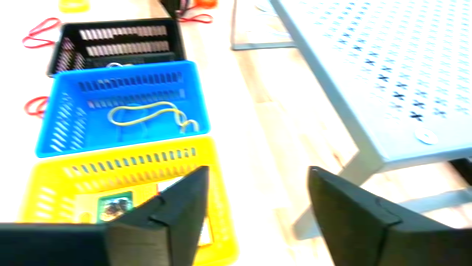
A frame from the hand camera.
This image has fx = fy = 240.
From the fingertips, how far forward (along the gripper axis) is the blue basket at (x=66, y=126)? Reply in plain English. Roughly 13.8 cm.
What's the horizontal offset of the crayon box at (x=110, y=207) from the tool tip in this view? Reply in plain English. Something like 12.8 cm to the left.
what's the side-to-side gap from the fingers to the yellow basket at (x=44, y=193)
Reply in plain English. It's 16.7 cm to the left.
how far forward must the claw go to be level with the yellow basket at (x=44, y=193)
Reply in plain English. 6.8 cm or so.
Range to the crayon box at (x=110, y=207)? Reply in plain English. 22.3 cm from the camera.
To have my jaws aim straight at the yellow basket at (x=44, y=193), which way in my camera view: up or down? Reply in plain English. It's down.
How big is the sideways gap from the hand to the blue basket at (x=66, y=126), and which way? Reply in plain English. Roughly 18.8 cm to the left for the blue basket at (x=66, y=126).
